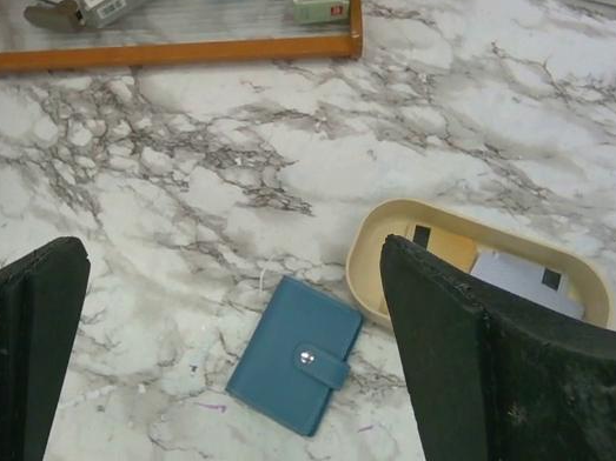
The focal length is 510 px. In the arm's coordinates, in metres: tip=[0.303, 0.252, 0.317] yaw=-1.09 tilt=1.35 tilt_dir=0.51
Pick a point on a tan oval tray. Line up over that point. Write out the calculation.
Tan oval tray: pixel (397, 214)
Going straight down, the gripper lands at: (289, 371)
Offset right in the image ≈ 0.099 m
Offset up in the image ≈ 0.125 m
Image right, in the arm's axes = (cos(yaw), sin(yaw)) = (cos(-1.09), sin(-1.09)) = (0.462, -0.887)
Image up, in the arm's axes = (-sin(yaw), cos(yaw)) = (0.887, 0.462)
Move = offset right × image right + offset up × image up = 0.099 × (0.462, -0.887) + 0.125 × (0.887, 0.462) = (0.157, -0.030) m
Target = tip + move = (0.303, 0.252) + (0.157, -0.030) = (0.460, 0.222) m
Distance to move = √(0.157² + (-0.030)²) = 0.160 m
Lined up before the move (within 0.02 m)? 0.160 ≥ 0.02, so no
